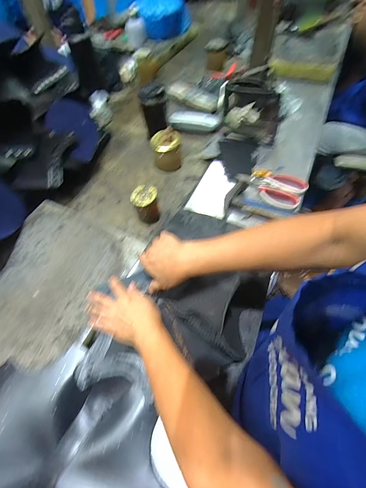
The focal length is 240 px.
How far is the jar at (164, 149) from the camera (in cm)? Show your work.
Opposite edges: (168, 126), (168, 172)
Actual size ~ 12.9 cm
Size in the image = 172 - 126 = 46 px
Distance from the camera = focal length * actual size / size in the image = 240 * 12.9 / 46 = 67.3 cm
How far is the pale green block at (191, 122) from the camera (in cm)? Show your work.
Opposite edges: (168, 119), (220, 124)
Actual size ~ 17.2 cm
Size in the image = sqrt((220 - 168)**2 + (124 - 119)**2) = 52 px
Distance from the camera = focal length * actual size / size in the image = 240 * 17.2 / 52 = 79.4 cm
